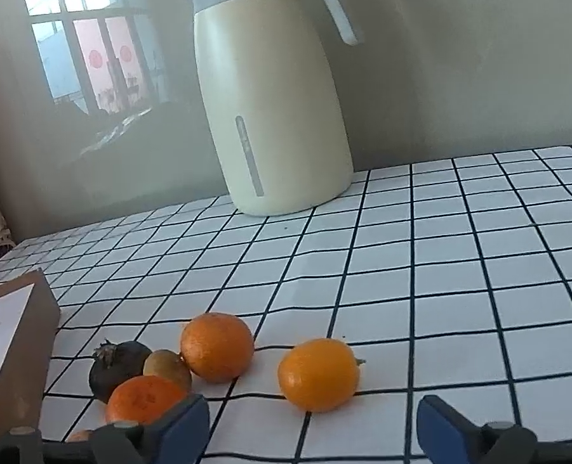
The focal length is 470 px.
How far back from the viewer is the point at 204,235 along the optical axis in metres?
0.47

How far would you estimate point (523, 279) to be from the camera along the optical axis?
259 millimetres

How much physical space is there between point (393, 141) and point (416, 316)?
329 millimetres

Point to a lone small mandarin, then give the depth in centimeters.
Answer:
(319, 373), 19.5 centimeters

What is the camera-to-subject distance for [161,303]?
35.7 cm

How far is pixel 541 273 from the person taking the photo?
0.26m

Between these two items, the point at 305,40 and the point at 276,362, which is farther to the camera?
the point at 305,40

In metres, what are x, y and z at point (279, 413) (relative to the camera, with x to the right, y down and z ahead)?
(-0.004, 0.086, 0.212)

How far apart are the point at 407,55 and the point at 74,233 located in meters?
0.51

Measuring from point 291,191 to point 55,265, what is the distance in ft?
1.01

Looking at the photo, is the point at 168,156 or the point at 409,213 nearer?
the point at 409,213

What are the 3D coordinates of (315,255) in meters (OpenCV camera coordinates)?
(0.023, 0.018, 0.366)

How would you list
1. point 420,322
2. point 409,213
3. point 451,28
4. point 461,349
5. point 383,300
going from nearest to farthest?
point 461,349
point 420,322
point 383,300
point 409,213
point 451,28

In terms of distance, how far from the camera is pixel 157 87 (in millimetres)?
589

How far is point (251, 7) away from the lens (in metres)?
0.40

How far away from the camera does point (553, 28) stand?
0.44 metres

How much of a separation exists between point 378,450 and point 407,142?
1.394 ft

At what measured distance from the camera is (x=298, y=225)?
432mm
